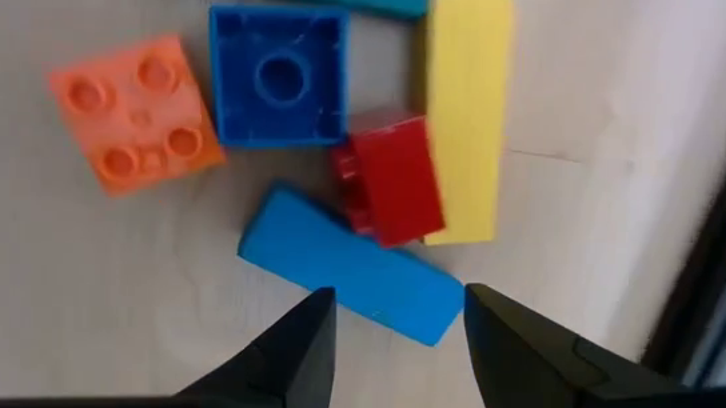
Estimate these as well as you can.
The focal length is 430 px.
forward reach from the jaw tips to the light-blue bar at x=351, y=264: 0.9 inches.
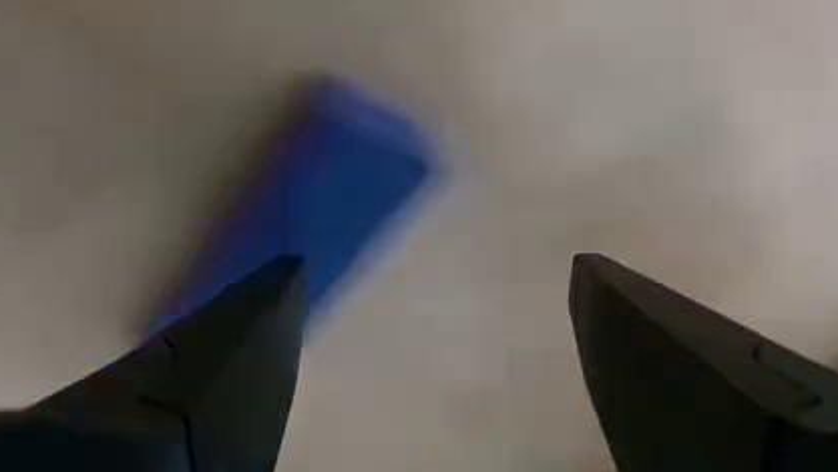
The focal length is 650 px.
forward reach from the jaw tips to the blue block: 0.7 inches.
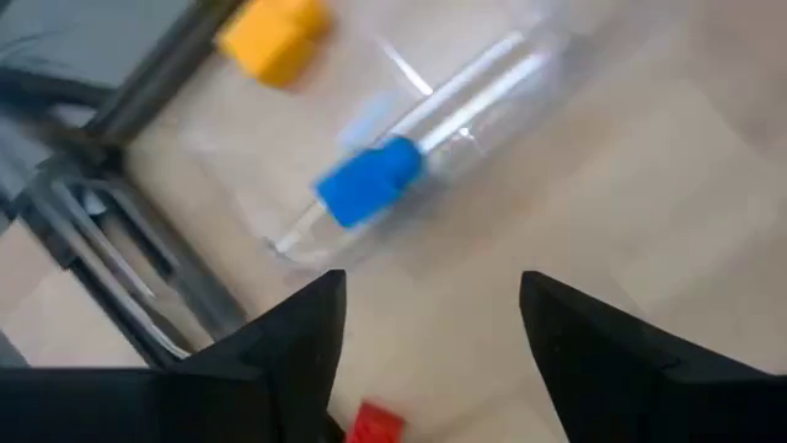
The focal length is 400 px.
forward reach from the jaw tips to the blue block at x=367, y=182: 4.5 inches.
